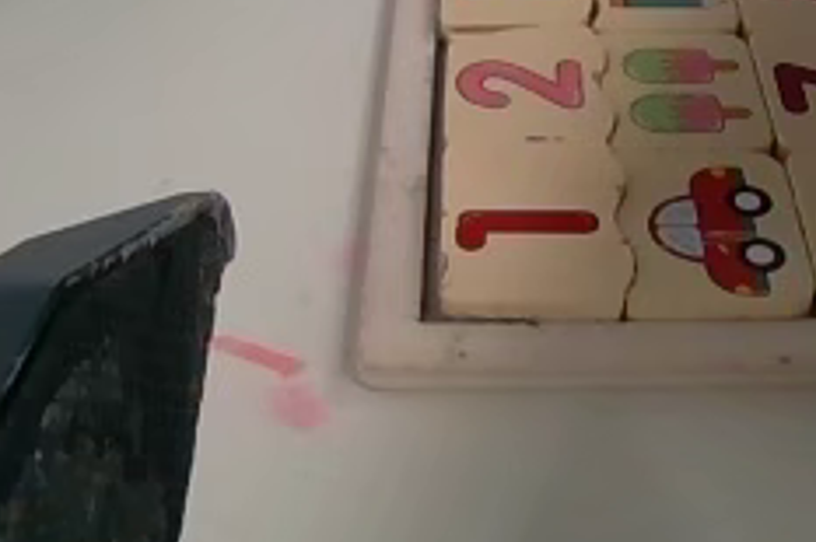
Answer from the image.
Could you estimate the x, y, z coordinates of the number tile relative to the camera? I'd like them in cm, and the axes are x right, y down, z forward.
(-0.5, 2.4, 20.6)
